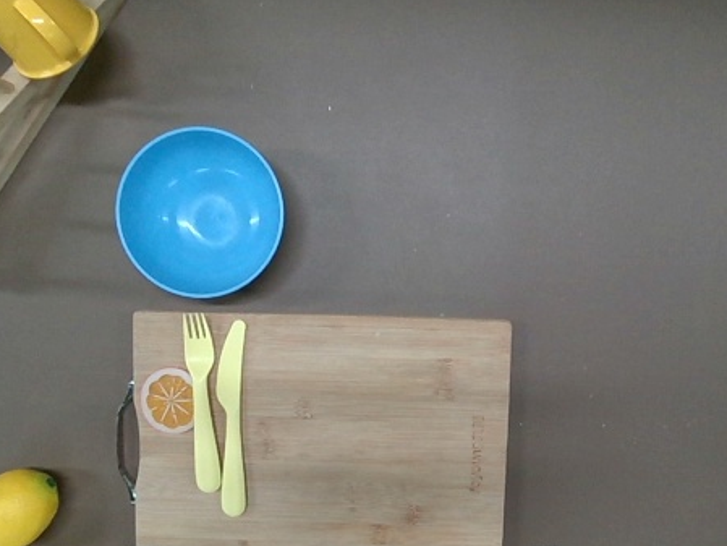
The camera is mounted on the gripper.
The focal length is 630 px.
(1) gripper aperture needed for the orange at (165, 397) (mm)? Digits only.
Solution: 45
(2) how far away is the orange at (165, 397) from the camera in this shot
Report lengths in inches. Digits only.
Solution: 21.7
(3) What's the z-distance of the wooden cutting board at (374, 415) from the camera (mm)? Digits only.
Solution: 552
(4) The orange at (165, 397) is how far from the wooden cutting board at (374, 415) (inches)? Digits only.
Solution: 7.2
